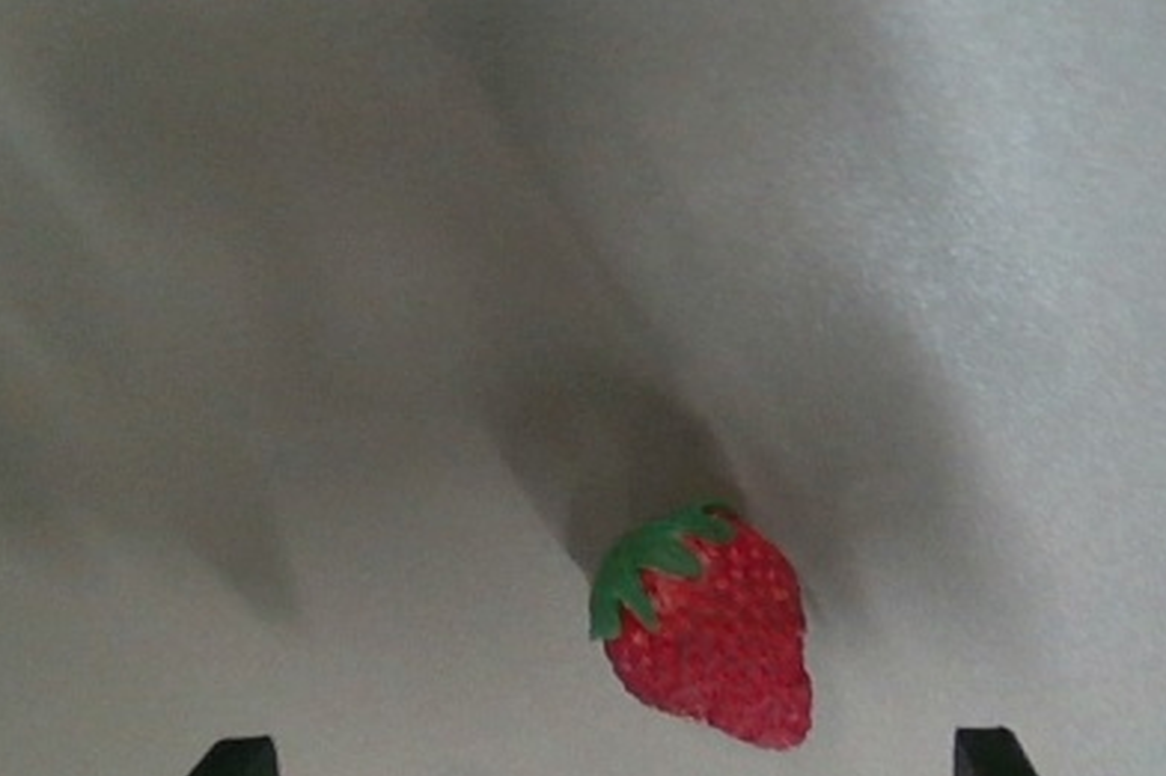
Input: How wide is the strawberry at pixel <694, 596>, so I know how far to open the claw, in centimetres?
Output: 3.1
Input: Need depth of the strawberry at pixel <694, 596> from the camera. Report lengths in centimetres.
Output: 16.4
